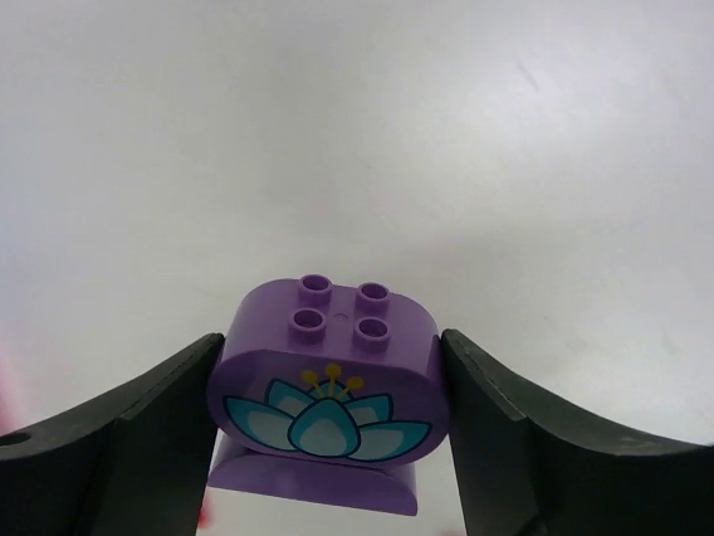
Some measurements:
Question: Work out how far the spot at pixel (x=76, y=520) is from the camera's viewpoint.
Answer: 6.7 centimeters

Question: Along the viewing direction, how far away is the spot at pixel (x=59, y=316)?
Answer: 30.5 centimeters

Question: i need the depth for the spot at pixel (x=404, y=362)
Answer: 11.5 centimeters

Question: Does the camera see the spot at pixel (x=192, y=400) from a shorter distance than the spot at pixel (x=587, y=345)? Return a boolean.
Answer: true

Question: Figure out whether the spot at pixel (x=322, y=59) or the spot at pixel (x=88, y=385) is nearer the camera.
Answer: the spot at pixel (x=322, y=59)

